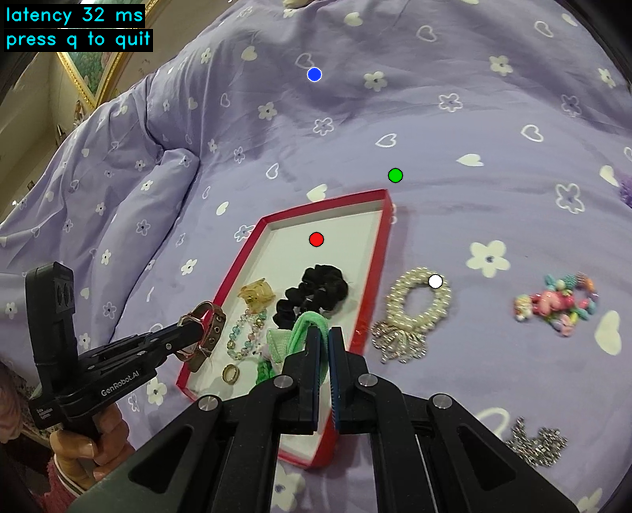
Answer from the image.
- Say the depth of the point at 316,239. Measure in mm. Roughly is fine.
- approximately 317 millimeters
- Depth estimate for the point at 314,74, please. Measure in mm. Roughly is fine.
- approximately 355 millimeters
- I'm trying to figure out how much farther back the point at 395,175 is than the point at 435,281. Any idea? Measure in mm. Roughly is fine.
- approximately 110 millimeters
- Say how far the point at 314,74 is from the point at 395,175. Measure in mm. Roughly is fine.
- approximately 279 millimeters
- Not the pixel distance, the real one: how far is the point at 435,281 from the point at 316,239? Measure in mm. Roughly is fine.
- approximately 170 millimeters
